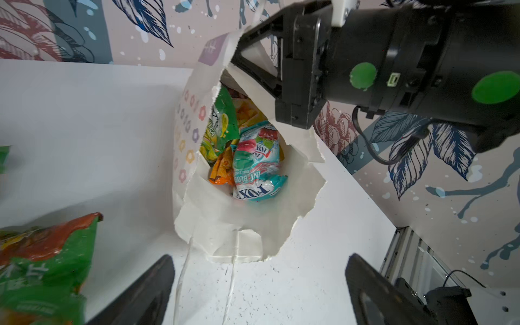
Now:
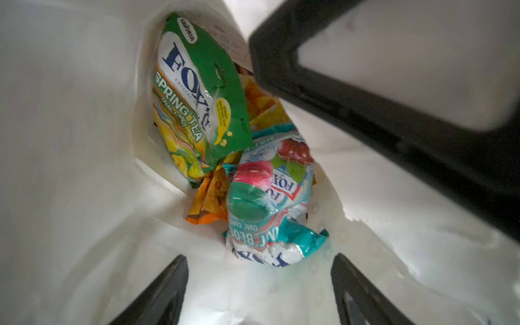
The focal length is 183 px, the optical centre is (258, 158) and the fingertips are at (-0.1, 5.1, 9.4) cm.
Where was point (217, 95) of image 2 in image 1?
[222, 112]
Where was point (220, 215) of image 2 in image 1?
[227, 179]
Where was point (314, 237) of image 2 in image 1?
[279, 176]
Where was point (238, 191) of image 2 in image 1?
[238, 155]
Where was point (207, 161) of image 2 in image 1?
[218, 147]
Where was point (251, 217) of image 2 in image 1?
[245, 166]
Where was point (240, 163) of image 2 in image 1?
[239, 142]
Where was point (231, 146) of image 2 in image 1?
[227, 137]
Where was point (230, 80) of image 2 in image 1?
[228, 104]
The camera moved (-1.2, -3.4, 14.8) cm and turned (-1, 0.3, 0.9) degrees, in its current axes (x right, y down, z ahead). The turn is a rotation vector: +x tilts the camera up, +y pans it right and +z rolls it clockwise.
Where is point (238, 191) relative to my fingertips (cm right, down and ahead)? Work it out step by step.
Same point in image 1: (238, 155)
Lens distortion: small, but non-square pixels can throw off triangulation
Depth by eye ≈ 16.0 cm
Right of the camera ≈ -1.8 cm
Down from the camera ≈ 2.7 cm
Offset = (right, down, depth) - fingertips = (-1.8, 2.7, 16.0) - (-0.1, 5.1, 9.4) = (-1.7, -2.4, 6.6) cm
Between the fingers? no
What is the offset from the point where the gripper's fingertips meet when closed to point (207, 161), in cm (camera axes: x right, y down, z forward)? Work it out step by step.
Same point in image 1: (218, 147)
Lens distortion: small, but non-square pixels can throw off triangulation
Depth by eye ≈ 18.7 cm
Right of the camera = (x - centre x) · depth / focal length = (207 - 258) · 18.7 / 183 = -5.2 cm
Down from the camera = (y - centre y) · depth / focal length = (161 - 158) · 18.7 / 183 = 0.3 cm
Offset = (right, down, depth) - fingertips = (-5.2, 0.3, 18.7) - (-0.1, 5.1, 9.4) = (-5.1, -4.8, 9.3) cm
Between the fingers? no
